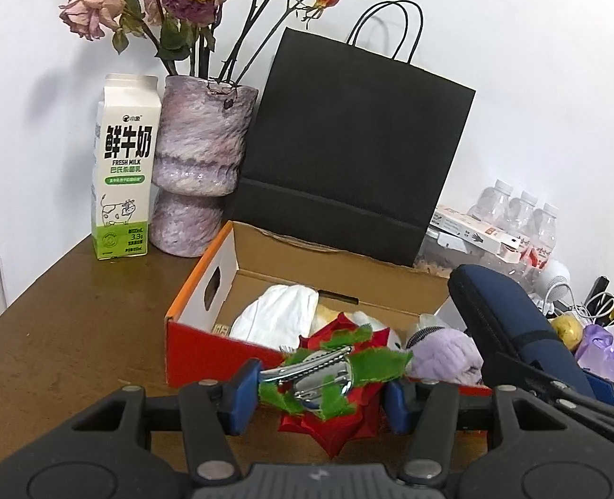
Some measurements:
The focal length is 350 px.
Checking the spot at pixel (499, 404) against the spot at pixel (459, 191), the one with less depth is the spot at pixel (499, 404).
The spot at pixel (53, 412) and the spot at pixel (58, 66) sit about 573 millimeters from each other.
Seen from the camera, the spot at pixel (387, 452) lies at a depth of 253 millimeters.
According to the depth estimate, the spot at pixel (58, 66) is 448 millimeters from the camera.
